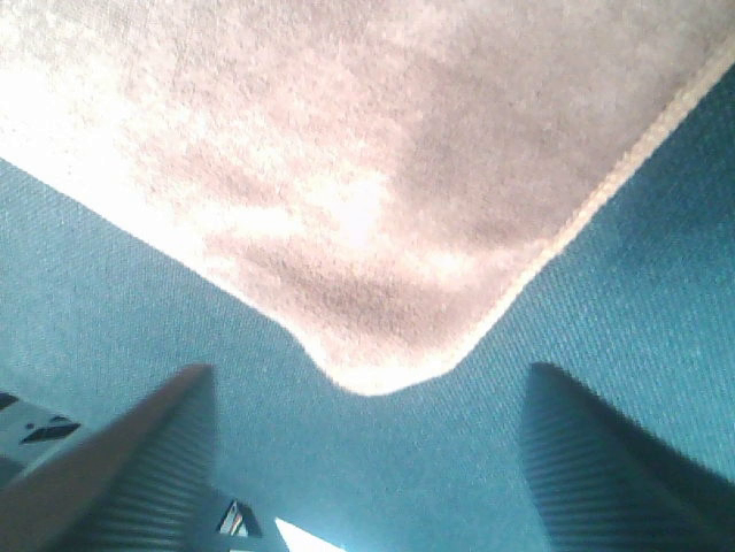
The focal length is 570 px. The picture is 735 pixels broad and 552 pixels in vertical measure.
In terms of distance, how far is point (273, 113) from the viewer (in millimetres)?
174

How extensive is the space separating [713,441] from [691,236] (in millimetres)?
84

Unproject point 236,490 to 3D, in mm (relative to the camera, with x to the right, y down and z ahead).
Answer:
(-69, 122, 303)

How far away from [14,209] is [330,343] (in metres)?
0.139

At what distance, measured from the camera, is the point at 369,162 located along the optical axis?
17.4 cm

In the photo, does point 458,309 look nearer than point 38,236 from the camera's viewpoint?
Yes

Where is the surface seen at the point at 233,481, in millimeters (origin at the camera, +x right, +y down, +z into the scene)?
(-69, 116, 298)

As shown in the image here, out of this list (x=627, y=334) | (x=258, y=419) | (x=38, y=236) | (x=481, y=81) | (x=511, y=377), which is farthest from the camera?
(x=258, y=419)

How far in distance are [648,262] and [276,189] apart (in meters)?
0.118

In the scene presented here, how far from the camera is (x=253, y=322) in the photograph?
23.3cm

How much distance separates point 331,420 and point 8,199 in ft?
0.524

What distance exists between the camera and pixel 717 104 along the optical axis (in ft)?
0.481

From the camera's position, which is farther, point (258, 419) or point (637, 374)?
point (258, 419)

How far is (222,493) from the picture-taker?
30.8cm

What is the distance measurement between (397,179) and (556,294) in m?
0.065

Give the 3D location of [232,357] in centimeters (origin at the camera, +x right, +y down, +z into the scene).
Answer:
(-5.8, 4.3, 24.7)

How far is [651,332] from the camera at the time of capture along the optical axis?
0.612ft

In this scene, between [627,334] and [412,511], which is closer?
[627,334]

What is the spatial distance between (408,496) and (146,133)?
193 mm

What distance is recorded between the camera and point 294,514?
0.988ft

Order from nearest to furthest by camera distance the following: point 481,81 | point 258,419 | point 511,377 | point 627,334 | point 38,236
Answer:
point 481,81, point 627,334, point 511,377, point 38,236, point 258,419

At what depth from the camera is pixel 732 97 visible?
0.144m

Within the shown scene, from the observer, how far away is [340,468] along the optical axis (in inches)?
10.60
